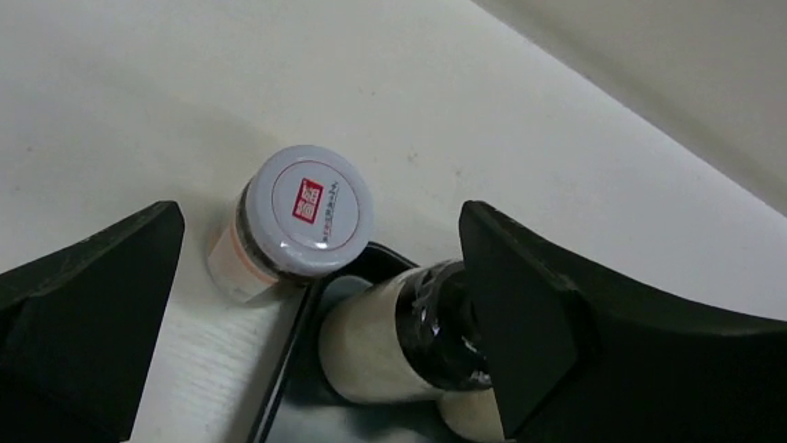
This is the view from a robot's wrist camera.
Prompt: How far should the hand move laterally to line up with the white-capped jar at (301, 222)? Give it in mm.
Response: left: 11 mm

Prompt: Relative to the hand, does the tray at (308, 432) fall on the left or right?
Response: left

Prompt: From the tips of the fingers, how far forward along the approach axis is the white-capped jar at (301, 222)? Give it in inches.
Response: 1.9 in

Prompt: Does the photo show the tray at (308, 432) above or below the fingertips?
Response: below

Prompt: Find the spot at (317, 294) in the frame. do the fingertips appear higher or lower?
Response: higher

